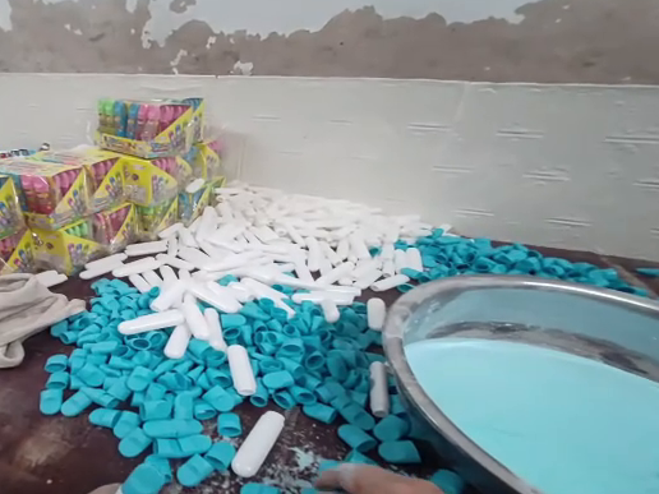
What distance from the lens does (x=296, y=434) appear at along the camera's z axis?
15.92 inches

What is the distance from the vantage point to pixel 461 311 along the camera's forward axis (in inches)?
22.75

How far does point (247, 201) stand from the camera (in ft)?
3.120

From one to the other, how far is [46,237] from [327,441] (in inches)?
21.13

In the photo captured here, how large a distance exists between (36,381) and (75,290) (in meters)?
0.237

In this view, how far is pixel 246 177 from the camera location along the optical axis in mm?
1006

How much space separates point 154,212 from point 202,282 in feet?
0.892

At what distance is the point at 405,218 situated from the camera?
1034 millimetres

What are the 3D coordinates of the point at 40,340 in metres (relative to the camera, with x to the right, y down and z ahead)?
(-0.362, 0.161, 0.424)

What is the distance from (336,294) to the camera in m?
0.652

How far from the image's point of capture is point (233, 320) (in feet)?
1.673

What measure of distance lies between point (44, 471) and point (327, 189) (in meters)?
0.919

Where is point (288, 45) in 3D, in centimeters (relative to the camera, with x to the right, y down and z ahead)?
(-8.6, -52.2, 84.7)

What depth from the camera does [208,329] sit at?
18.38 inches

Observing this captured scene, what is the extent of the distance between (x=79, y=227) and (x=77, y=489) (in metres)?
0.490

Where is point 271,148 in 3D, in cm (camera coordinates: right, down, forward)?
(-13.5, -30.3, 97.0)

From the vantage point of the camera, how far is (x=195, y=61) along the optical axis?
2.834ft

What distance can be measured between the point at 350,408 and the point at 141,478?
0.837ft

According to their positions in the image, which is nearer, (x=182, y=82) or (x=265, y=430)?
(x=265, y=430)
